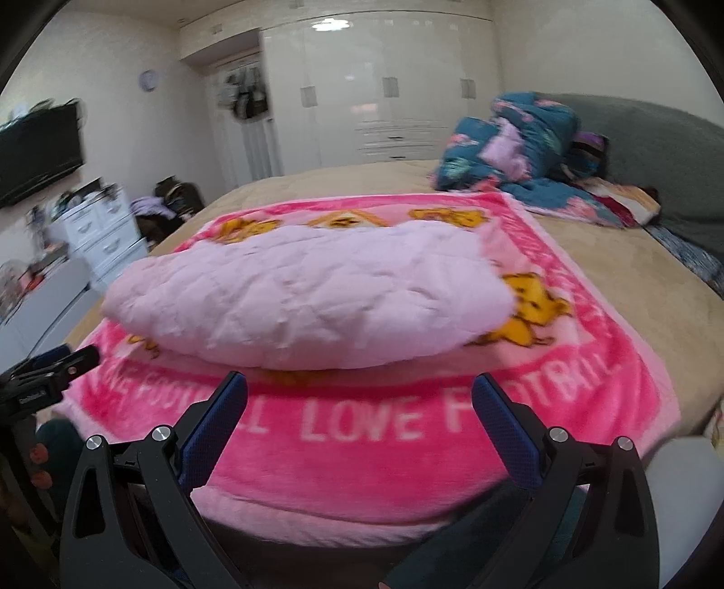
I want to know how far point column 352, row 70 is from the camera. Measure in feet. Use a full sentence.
Along the camera's viewing axis, point column 352, row 70 is 6.6 feet out.
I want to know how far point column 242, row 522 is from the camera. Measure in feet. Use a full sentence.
Point column 242, row 522 lies at roughly 0.6 feet from the camera.
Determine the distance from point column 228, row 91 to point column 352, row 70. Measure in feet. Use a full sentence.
Measured point to point, point column 228, row 91 and point column 352, row 70 are 5.4 feet apart.
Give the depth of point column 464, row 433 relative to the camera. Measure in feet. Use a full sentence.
Seen from the camera, point column 464, row 433 lies at a depth of 0.7 feet.
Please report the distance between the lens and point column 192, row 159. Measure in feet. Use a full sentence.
The distance between the lens and point column 192, row 159 is 7.9 feet.
